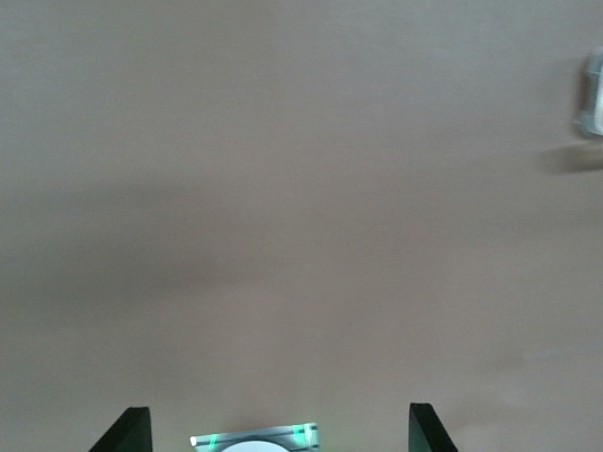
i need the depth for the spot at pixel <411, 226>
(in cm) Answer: 58 centimeters
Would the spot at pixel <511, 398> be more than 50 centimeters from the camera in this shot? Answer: yes
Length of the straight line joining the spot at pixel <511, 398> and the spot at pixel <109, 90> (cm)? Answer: 73 centimeters
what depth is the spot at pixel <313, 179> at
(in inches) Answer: 22 inches
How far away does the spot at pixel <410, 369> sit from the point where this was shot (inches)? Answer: 26 inches
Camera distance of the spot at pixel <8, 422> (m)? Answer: 0.63 meters
